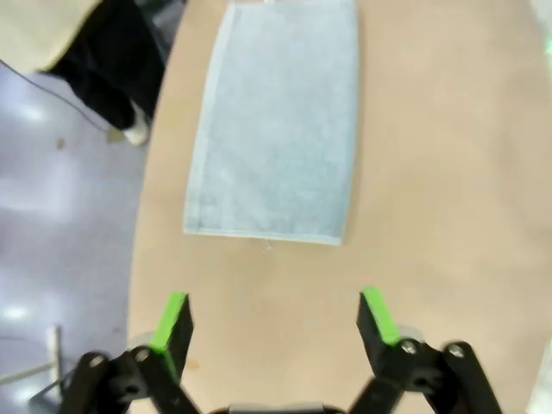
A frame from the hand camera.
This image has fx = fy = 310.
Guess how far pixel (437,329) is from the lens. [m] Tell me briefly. Maybe 0.323 meters.
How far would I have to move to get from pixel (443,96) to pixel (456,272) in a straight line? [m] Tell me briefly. Around 0.223 meters.
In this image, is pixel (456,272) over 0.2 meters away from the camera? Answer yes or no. yes
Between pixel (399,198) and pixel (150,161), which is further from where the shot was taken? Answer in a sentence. Pixel (150,161) is further.
